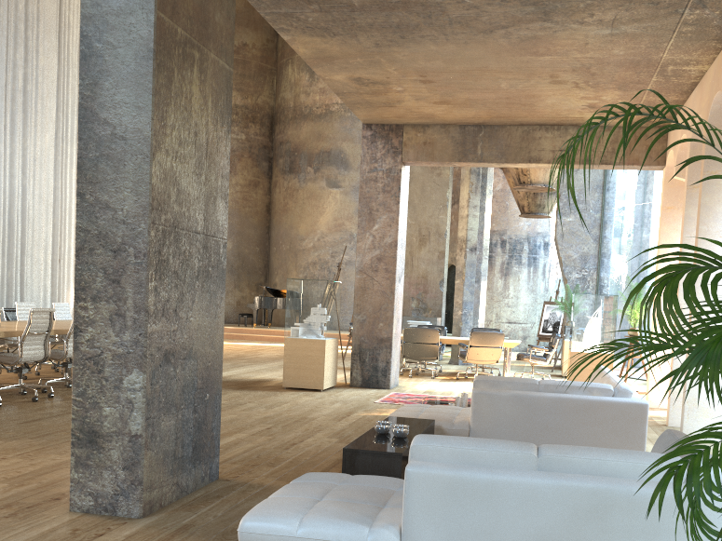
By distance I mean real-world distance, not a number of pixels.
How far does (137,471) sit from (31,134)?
1469cm

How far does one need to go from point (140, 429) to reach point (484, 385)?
3001mm

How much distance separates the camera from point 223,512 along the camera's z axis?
15.3 feet

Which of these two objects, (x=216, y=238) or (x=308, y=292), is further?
(x=308, y=292)

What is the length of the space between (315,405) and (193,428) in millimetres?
4686

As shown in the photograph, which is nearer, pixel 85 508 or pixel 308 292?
pixel 85 508

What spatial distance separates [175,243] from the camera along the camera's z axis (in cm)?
483

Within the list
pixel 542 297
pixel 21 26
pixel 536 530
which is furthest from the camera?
pixel 542 297

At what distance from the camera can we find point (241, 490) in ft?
17.2

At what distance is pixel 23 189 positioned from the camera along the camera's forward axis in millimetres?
17230

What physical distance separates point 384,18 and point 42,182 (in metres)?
12.2

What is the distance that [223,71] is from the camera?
5481 mm

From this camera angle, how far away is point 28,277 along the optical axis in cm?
1740

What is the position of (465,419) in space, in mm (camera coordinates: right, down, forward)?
(840, 1197, 6489)

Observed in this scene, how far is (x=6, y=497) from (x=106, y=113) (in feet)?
7.59

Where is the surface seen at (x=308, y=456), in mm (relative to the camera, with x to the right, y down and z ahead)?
(-422, 1498, 6488)

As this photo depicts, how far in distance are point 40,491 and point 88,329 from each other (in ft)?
3.96

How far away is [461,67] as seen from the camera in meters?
9.15

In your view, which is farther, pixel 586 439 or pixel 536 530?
pixel 586 439

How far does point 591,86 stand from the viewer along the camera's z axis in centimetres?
957

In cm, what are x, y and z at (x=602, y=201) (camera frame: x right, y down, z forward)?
(517, -146, 1769)

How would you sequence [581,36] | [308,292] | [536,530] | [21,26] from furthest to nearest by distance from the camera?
[308,292] > [21,26] > [581,36] > [536,530]

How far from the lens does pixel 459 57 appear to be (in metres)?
8.80
